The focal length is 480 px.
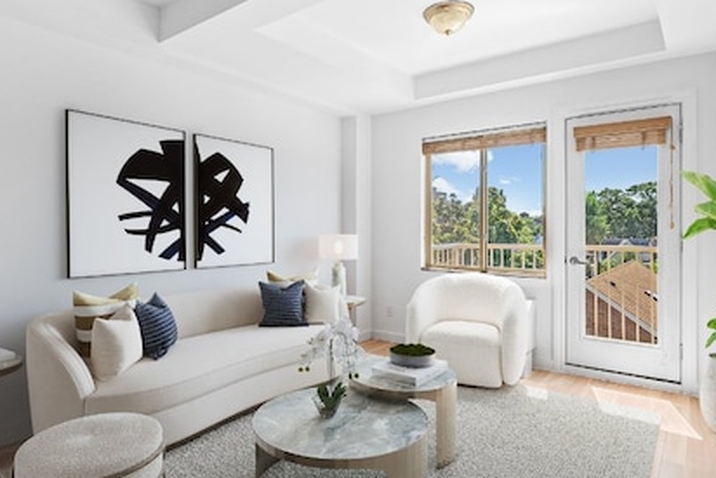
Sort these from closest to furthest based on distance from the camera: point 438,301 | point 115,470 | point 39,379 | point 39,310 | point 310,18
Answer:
point 115,470 < point 39,379 < point 39,310 < point 310,18 < point 438,301

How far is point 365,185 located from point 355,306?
140cm

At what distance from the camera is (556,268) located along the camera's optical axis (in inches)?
171

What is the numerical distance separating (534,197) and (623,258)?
91 centimetres

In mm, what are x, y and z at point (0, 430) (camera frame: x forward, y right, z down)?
(2780, -2110, 1127)

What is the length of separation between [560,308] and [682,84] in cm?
199

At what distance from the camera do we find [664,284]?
12.8ft

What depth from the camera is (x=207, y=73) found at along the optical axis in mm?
3900

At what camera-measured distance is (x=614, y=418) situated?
130 inches

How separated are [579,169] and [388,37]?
78.3 inches

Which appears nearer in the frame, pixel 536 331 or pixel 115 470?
pixel 115 470

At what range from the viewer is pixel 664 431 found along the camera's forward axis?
3129mm

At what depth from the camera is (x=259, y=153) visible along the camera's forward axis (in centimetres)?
433

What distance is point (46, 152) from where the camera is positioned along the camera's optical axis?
2.98 metres

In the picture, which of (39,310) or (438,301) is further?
(438,301)

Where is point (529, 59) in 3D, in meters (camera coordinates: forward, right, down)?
(4.16, 1.45, -1.52)

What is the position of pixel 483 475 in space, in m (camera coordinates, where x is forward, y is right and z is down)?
(2.52, 0.64, 1.21)

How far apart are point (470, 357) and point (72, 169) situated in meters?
3.12

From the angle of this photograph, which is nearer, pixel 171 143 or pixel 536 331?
pixel 171 143

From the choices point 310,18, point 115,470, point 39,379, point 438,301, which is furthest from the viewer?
point 438,301

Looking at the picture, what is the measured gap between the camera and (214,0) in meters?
2.89

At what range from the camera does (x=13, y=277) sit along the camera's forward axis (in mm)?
2847

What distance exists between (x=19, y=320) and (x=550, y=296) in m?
4.05
